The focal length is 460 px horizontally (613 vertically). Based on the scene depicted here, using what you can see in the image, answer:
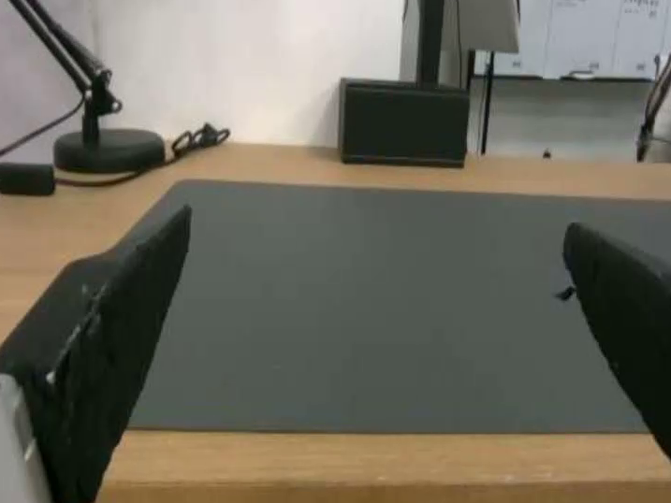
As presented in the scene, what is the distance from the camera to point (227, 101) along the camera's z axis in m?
0.814

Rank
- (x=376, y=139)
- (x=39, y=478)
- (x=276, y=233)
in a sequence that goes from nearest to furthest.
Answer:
(x=39, y=478) < (x=276, y=233) < (x=376, y=139)

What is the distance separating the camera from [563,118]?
3.075 meters

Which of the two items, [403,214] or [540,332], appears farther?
[403,214]

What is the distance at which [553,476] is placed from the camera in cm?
22.8

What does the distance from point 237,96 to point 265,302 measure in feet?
1.791

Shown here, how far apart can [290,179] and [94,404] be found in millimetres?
550

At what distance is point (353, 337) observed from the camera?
30.8 cm

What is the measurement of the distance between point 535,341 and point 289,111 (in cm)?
60.6

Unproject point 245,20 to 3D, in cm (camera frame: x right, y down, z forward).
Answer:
(-15.6, -30.4, 78.2)

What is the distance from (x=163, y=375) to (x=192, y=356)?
0.021 metres

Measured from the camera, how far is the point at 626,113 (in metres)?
3.088

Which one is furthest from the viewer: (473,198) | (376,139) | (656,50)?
(656,50)

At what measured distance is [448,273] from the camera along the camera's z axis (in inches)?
15.60

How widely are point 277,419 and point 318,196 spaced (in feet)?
1.098

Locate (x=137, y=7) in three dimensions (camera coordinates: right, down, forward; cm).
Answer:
(-34.1, -31.6, 76.8)

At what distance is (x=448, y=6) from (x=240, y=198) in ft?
5.570

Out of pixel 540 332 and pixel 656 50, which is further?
pixel 656 50

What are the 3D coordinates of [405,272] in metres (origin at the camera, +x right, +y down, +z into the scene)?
(0.061, 0.013, 0.392)

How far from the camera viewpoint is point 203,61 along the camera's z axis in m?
0.794

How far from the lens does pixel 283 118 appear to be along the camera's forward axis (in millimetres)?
827

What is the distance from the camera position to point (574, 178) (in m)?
0.721

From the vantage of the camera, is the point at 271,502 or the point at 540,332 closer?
the point at 271,502
